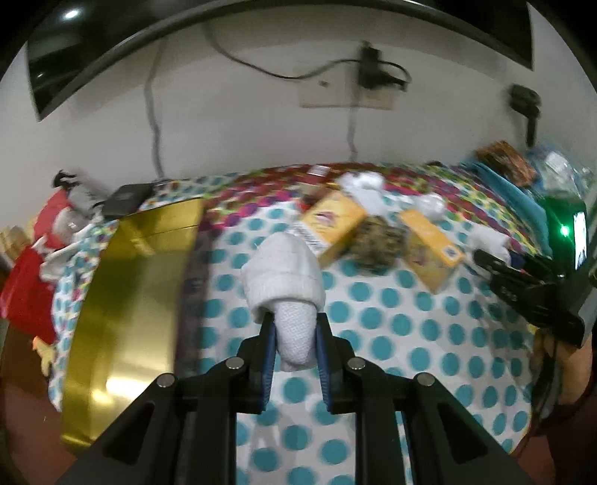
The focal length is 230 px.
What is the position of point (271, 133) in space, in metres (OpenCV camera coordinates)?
(-0.043, -0.227, 0.374)

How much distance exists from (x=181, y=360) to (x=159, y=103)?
42.7cm

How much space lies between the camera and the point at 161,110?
12.20 inches

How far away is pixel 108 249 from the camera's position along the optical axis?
0.243m

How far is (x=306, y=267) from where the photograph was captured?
12.1cm

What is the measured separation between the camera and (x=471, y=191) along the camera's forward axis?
34.3cm

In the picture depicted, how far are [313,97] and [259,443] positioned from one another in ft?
1.533

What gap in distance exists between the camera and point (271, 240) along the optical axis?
0.130 metres

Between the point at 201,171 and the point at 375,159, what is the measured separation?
35.9cm

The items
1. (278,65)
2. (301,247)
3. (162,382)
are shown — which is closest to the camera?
(162,382)

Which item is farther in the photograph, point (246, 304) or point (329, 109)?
point (329, 109)

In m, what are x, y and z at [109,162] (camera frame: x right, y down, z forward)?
(-0.430, -0.221, 0.365)

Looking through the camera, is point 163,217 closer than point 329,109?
Yes

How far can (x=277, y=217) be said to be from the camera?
0.323 metres

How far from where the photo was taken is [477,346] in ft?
0.566

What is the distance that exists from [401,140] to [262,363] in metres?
0.464

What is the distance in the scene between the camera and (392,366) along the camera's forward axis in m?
0.180

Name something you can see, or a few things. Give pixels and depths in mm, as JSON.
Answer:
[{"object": "gold box", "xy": [131, 299], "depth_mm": 243}, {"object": "white towel roll", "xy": [286, 284], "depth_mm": 111}]
